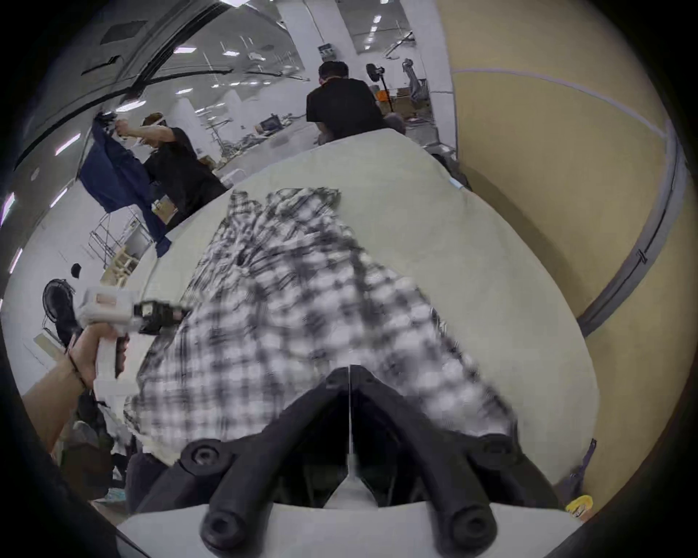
**The surface at column 212, row 211 is less than 1.6 m from camera, true? Format: JSON**
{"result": true}

**The surface at column 327, row 162 is less than 0.3 m from camera, true? Format: JSON**
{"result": false}

**The surface at column 348, row 229 is less than 0.61 m from camera, true? Format: JSON**
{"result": true}

**The surface at column 388, row 367 is less than 0.24 m from camera, true? Format: JSON**
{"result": true}

